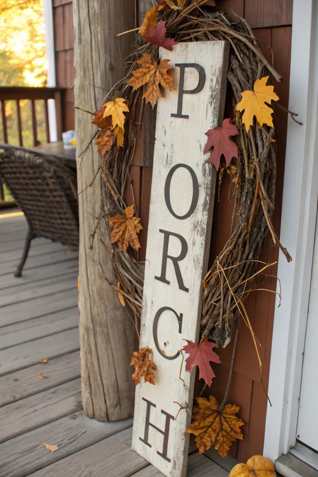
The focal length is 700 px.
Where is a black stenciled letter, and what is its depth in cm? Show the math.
Pixel: (173, 259)
Opposite edges: (171, 232), (180, 289)
Apparent span = √((180 − 171)² + (289 − 232)²) = 58 px
True span ≈ 16.7 cm
Distance = focal length × true span ÷ apparent span = 700 × 16.7 ÷ 58 = 201.6 cm
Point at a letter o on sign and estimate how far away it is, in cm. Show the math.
Pixel: (193, 193)
Opposite edges: (180, 164), (182, 220)
Apparent span = √((182 − 180)² + (220 − 164)²) = 56 px
True span ≈ 15.5 cm
Distance = focal length × true span ÷ apparent span = 700 × 15.5 ÷ 56 = 193.8 cm
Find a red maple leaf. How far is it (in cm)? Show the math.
Pixel: (221, 143)
Opposite edges: (216, 170), (227, 118)
Apparent span = √((227 − 216)² + (170 − 118)²) = 53 px
True span ≈ 13.8 cm
Distance = focal length × true span ÷ apparent span = 700 × 13.8 ÷ 53 = 182.3 cm
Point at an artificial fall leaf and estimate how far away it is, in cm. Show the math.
Pixel: (215, 425)
Opposite edges: (200, 397), (228, 451)
Apparent span = √((228 − 200)² + (451 − 397)²) = 61 px
True span ≈ 18.3 cm
Distance = focal length × true span ÷ apparent span = 700 × 18.3 ÷ 61 = 210.0 cm
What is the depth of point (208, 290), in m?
1.925
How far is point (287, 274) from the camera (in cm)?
192.7
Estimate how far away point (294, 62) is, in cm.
179.9
